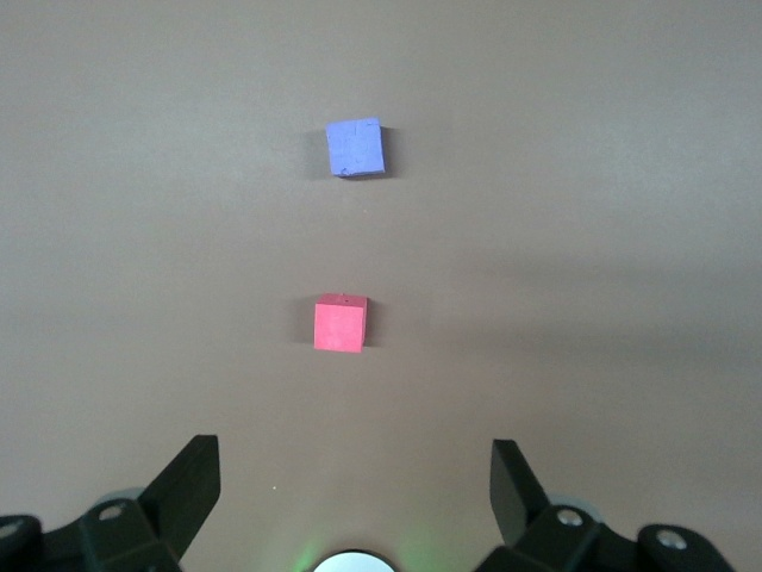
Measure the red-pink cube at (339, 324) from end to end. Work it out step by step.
True size ≈ 7.3 cm
Edge pixels: (338, 350), (342, 294)
Size in pixels = √((342 − 338)² + (350 − 294)²) = 56 px
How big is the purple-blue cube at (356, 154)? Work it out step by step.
True size ≈ 6.2 cm
Edge pixels: (352, 121), (359, 175)
Size in pixels = √((359 − 352)² + (175 − 121)²) = 54 px
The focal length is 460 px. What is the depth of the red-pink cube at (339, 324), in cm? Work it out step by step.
Depth = focal length × true size / size in pixels = 460 × 7.3 / 56 = 60.0 cm
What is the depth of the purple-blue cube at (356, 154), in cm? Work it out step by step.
Depth = focal length × true size / size in pixels = 460 × 6.2 / 54 = 52.8 cm
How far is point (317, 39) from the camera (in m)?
0.565
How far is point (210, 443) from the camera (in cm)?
14.6
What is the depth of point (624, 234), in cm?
59.9
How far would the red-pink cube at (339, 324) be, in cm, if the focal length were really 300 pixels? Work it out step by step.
Depth = focal length × true size / size in pixels = 300 × 7.3 / 56 = 39.1 cm
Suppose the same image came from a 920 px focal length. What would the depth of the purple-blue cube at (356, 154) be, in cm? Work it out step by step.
Depth = focal length × true size / size in pixels = 920 × 6.2 / 54 = 105.6 cm
